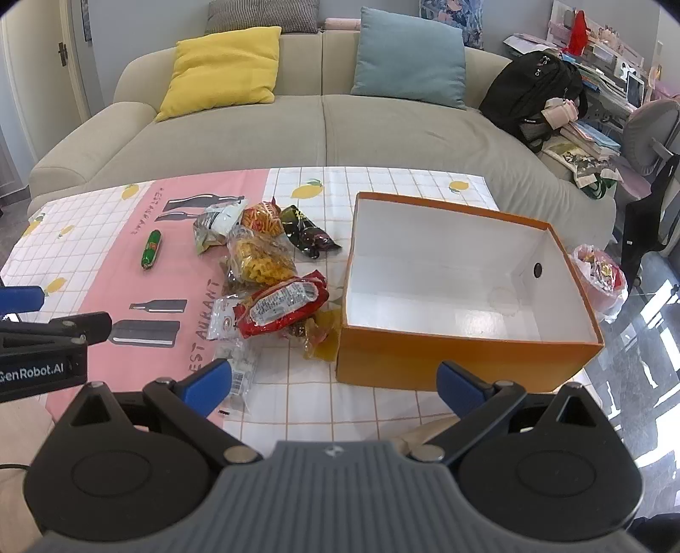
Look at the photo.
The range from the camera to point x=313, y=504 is 0.043 metres.
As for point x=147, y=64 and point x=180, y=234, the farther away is point x=147, y=64.
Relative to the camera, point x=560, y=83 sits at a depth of 0.758 metres.
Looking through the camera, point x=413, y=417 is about 0.334 metres away.
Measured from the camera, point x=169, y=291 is 0.443 metres away.
